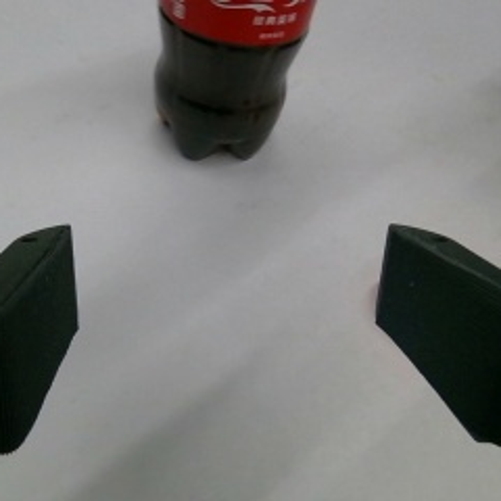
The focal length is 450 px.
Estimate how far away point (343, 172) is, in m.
0.230
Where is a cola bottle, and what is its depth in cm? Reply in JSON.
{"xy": [230, 38], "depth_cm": 16.4}
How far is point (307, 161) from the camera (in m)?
0.231
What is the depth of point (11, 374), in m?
0.073
